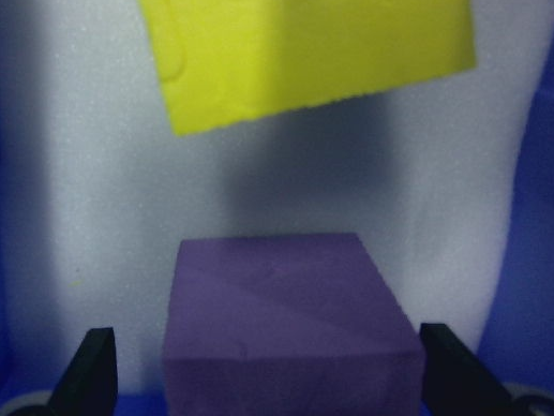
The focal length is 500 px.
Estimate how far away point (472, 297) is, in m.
0.170
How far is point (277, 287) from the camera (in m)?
0.136
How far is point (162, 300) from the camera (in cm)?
17.1
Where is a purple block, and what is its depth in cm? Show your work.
Location: (292, 321)
Endpoints: (167, 324), (410, 324)
Apparent span = 410 − 167 = 243 px
Physical span ≈ 5.9 cm
Distance = focal length × physical span ÷ apparent span = 500 × 5.9 ÷ 243 = 12.1 cm
